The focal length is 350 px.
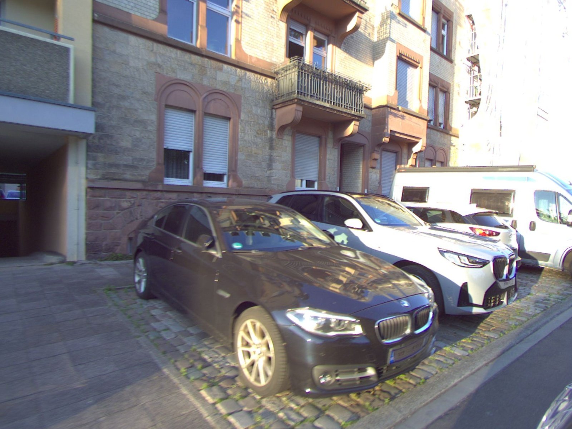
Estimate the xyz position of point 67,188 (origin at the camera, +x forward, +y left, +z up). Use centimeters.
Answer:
(720, 438, 50)

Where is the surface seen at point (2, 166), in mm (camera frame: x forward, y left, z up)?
(14463, 11381, 1851)

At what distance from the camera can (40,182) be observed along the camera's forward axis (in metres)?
11.3

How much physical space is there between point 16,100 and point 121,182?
2.27 metres

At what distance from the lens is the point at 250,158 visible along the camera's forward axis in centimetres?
989

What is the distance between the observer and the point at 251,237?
4781 millimetres

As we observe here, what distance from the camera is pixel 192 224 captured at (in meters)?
4.18

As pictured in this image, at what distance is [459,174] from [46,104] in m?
9.40

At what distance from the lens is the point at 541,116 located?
2097 centimetres

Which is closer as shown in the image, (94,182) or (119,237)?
(94,182)

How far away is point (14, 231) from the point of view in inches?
832

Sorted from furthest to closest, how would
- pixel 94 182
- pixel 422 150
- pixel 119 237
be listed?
1. pixel 422 150
2. pixel 119 237
3. pixel 94 182

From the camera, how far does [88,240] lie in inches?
290

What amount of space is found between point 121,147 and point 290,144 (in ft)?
15.8

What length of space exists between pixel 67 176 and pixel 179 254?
180 inches

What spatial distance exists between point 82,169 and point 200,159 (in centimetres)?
264

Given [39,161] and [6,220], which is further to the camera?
[6,220]

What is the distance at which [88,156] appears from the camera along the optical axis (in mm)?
7393

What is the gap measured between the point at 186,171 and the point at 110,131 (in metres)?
2.31

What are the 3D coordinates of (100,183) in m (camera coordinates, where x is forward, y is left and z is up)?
(7.41, 3.83, 0.62)

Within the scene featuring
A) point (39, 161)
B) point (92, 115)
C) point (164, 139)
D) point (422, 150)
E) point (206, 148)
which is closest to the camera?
point (92, 115)

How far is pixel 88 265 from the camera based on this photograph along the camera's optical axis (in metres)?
6.93

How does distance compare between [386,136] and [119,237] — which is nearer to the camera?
[119,237]
